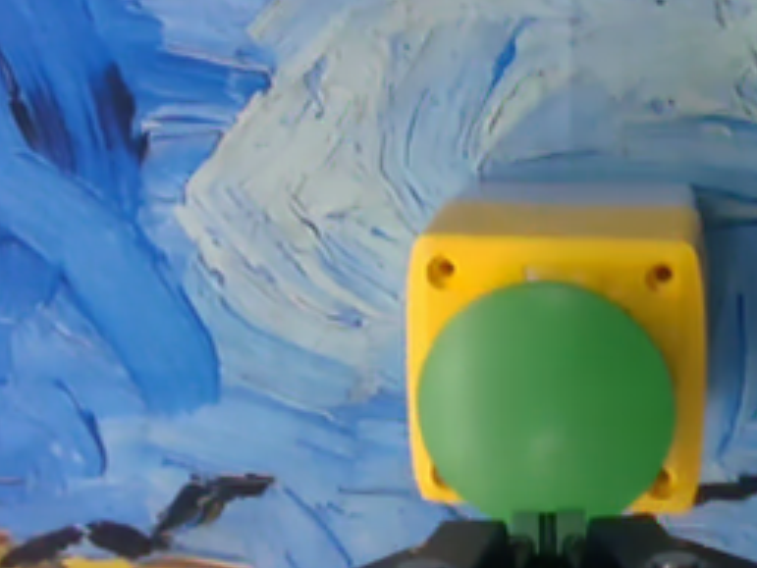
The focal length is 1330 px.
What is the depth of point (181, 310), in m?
0.40
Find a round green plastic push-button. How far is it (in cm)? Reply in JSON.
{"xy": [546, 387], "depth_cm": 30.1}
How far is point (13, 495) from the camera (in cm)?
41.7
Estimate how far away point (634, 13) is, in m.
0.37
